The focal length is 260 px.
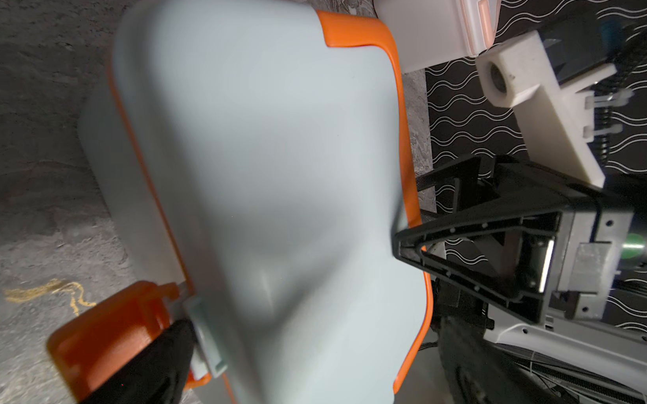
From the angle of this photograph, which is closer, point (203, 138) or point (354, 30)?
point (203, 138)

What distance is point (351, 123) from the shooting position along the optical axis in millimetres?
119

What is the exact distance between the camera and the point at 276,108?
8.5 centimetres

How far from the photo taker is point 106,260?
178 mm

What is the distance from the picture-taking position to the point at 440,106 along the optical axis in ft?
2.155

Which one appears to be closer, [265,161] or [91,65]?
[265,161]

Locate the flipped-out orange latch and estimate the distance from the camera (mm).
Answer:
[110, 338], 84 mm

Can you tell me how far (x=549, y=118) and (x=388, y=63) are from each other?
94 mm

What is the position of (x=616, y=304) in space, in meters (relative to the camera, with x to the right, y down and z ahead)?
(0.581, 0.189, 0.548)

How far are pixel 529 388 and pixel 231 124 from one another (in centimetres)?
9.8

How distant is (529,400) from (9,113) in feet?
0.823

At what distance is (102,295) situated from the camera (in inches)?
6.96

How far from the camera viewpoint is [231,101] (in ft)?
0.243

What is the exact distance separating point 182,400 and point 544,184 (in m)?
0.295

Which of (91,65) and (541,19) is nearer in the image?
(91,65)

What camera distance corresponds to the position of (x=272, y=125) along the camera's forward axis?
0.276 ft

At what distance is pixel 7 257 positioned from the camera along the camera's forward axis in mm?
144

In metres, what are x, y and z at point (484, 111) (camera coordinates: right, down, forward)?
(0.366, -0.194, 0.597)
